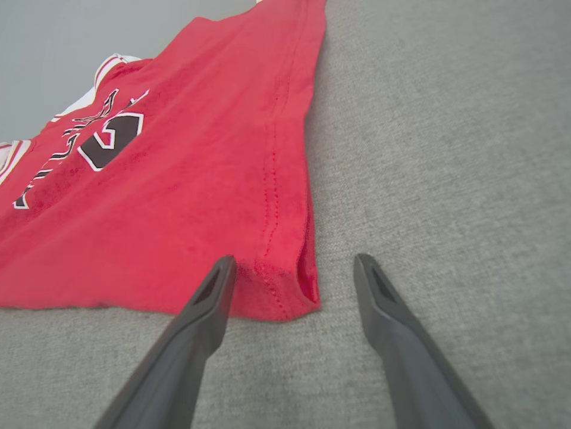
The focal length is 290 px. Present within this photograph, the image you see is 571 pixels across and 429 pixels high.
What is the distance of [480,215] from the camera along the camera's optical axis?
0.09 meters

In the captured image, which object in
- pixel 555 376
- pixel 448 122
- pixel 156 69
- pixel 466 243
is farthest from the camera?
pixel 156 69

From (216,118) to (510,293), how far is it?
0.531 feet

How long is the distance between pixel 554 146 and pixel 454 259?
0.155 feet

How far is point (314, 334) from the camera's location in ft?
0.29

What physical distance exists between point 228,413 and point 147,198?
4.65 inches

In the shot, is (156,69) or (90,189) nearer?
(90,189)

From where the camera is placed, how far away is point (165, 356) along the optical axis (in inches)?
2.57

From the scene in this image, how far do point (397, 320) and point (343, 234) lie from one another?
0.04m

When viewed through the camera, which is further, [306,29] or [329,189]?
[306,29]

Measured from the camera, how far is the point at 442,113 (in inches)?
4.37

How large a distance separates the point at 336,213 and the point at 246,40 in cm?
16.5

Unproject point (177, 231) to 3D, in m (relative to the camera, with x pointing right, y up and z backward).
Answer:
(-0.052, -0.008, -0.141)

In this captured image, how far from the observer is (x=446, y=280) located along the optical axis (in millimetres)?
80

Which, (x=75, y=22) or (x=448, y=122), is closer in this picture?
(x=448, y=122)

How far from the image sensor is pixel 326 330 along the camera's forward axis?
3.42 inches

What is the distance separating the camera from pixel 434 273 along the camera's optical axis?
0.270ft

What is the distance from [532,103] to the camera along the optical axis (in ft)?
0.32

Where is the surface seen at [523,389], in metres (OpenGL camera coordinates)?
(0.056, -0.041, -0.062)

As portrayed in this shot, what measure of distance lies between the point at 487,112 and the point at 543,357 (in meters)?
0.08

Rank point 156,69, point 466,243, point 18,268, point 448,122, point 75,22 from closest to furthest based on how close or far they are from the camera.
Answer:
point 466,243 < point 448,122 < point 18,268 < point 156,69 < point 75,22

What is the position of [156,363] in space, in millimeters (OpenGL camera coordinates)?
(-29, -34, -63)

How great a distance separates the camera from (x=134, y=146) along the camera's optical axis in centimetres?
19.5
